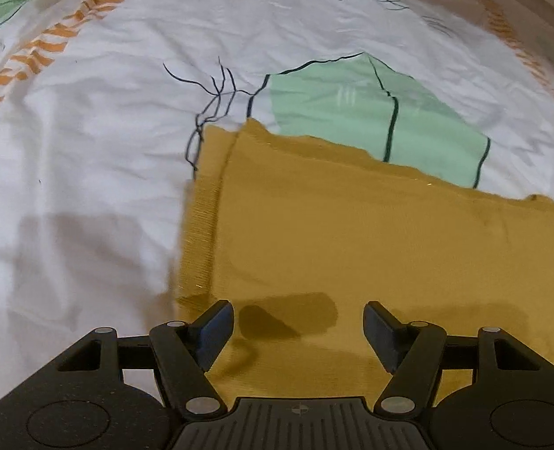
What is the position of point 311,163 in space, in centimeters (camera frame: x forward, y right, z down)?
(23.7, 2.4, -4.5)

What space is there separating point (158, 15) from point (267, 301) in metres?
0.382

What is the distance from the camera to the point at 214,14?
1.180 feet

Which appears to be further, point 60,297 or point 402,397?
point 60,297

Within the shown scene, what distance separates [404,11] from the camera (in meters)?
0.455

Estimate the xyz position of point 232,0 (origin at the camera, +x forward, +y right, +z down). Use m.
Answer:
(0.388, -0.068, -0.318)

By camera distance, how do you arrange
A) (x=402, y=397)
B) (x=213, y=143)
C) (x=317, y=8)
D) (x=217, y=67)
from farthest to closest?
(x=317, y=8), (x=217, y=67), (x=213, y=143), (x=402, y=397)

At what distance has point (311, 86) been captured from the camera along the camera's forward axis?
11.68 inches

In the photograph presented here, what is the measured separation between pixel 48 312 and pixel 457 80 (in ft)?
1.586

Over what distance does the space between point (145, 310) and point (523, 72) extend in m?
0.680

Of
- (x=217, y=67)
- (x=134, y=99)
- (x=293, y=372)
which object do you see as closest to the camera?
(x=293, y=372)

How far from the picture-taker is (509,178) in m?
0.270

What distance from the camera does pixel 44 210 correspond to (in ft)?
0.589

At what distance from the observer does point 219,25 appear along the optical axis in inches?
13.62

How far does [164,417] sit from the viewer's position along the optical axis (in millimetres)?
55

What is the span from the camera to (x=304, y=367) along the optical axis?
158 mm

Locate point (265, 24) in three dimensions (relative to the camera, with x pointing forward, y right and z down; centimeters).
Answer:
(36.1, -1.8, -25.3)

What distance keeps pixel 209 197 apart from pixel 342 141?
0.131m

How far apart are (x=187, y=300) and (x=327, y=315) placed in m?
0.076

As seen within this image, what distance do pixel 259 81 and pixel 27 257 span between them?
9.77 inches

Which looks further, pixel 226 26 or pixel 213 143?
pixel 226 26

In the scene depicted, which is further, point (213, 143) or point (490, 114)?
point (490, 114)

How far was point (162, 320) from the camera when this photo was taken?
0.161 meters
